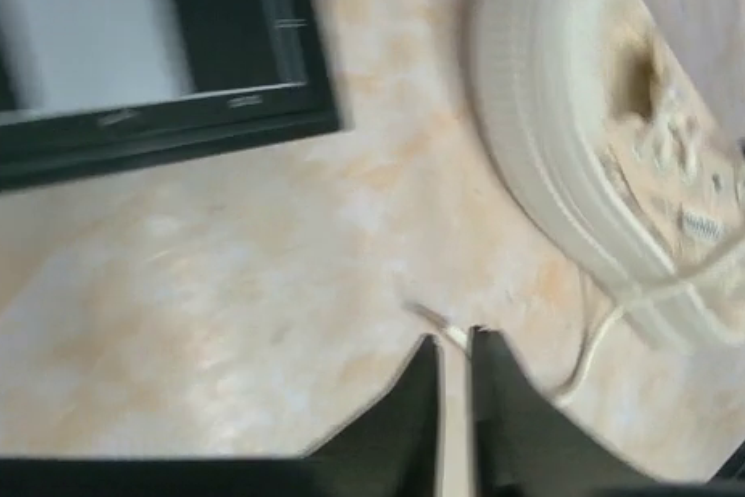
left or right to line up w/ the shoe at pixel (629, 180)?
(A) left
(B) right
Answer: (B) right
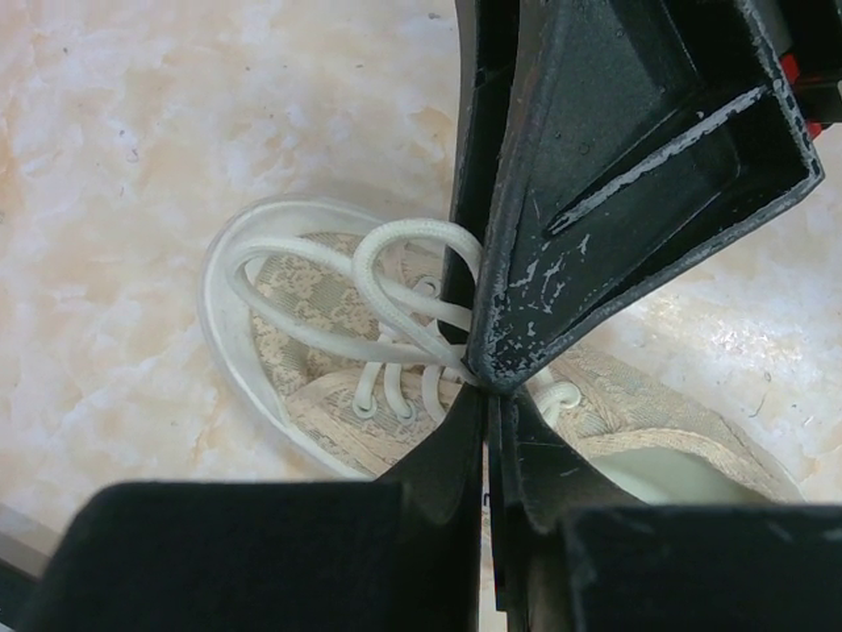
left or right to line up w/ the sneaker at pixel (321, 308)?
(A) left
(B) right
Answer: (A) left
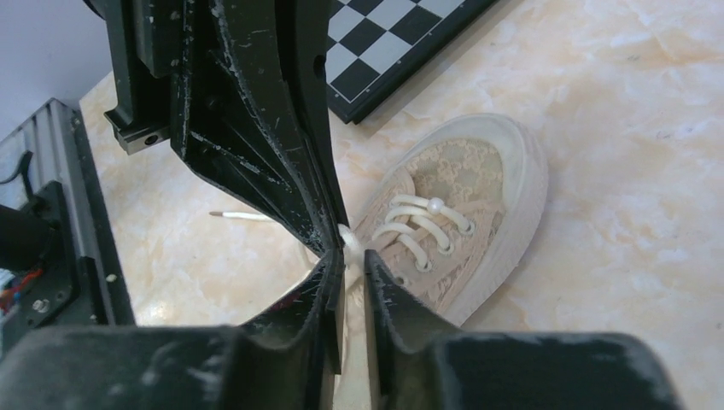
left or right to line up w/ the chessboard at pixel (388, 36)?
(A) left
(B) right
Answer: (B) right
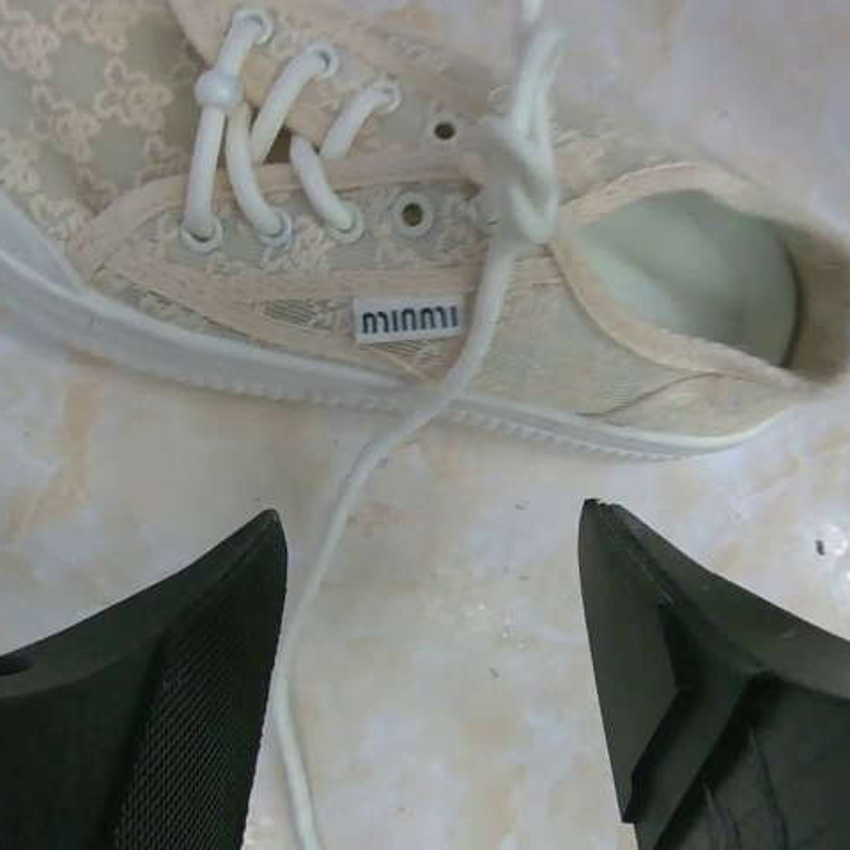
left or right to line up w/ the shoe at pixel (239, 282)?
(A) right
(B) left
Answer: (B) left
